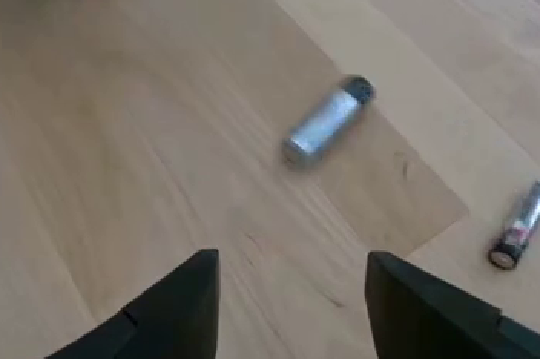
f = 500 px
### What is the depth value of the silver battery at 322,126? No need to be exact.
about 21 centimeters

